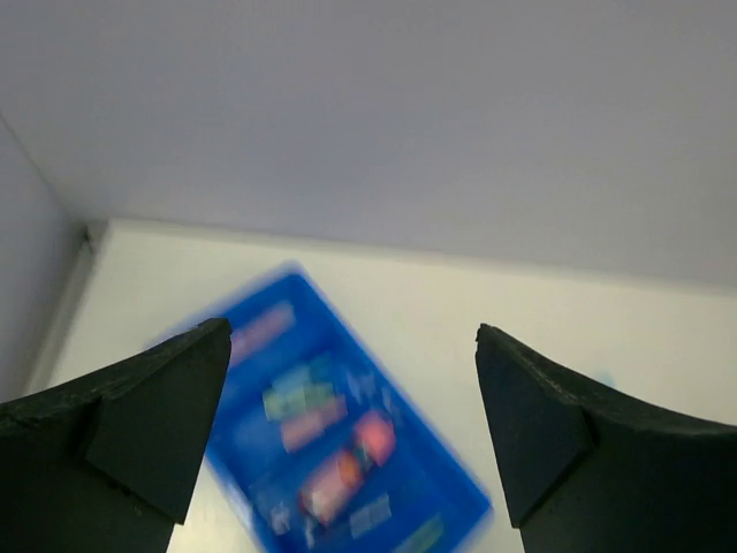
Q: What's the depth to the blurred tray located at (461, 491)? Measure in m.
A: 0.467 metres
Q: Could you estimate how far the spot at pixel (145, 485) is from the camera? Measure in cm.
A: 9.4 centimetres
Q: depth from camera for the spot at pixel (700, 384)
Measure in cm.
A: 64.6 centimetres
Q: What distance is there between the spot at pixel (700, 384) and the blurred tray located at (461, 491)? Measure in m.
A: 0.429 metres
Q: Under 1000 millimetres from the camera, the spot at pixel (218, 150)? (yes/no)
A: yes
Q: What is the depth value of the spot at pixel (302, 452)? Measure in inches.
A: 20.4 inches
